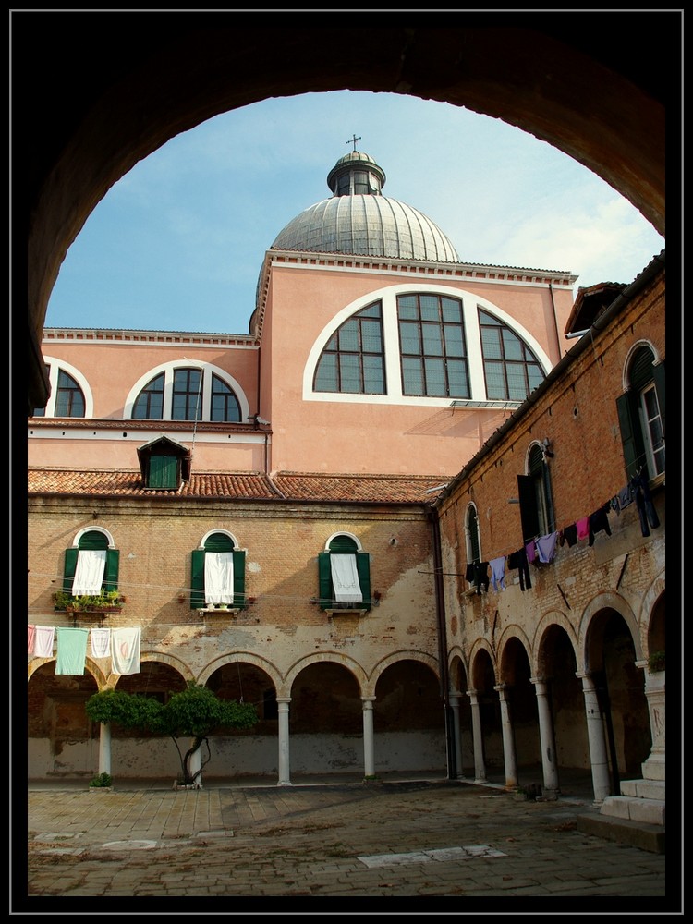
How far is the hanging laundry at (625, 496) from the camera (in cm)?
1121.9
